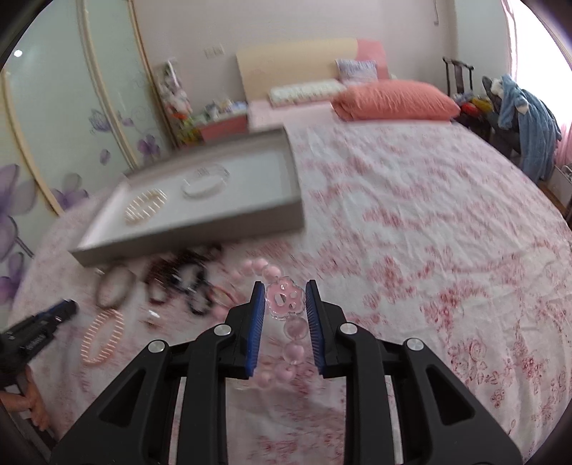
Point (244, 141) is 0.02 m above the tabletop.
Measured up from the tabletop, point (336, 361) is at 0.06 m.
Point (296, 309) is 0.03 m above the tabletop.
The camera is 0.14 m above the tabletop.
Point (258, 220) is 0.02 m above the tabletop.
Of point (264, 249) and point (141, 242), point (141, 242) is higher.
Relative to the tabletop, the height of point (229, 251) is 0.00 m.
